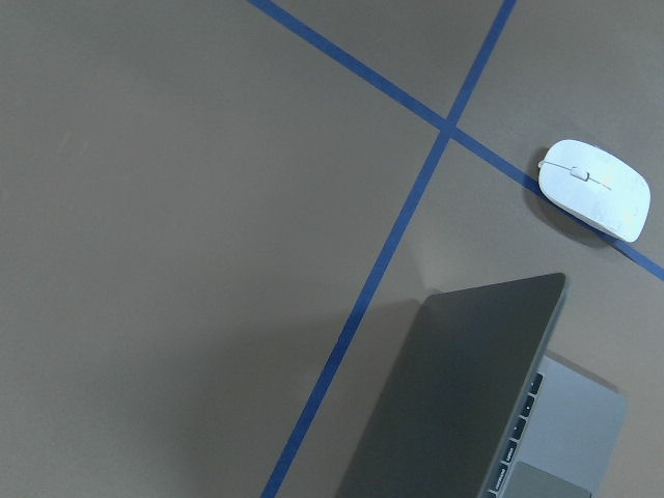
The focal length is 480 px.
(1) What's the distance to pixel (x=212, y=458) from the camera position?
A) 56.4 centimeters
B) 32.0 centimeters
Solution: B
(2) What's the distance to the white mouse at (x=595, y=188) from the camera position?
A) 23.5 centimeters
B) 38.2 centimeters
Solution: B
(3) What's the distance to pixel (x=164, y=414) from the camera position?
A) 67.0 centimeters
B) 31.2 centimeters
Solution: B
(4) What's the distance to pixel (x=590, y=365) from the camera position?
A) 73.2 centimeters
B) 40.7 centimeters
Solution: B
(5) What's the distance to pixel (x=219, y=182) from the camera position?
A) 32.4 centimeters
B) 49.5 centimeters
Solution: A
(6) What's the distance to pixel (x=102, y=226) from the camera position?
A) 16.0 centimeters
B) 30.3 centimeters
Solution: B
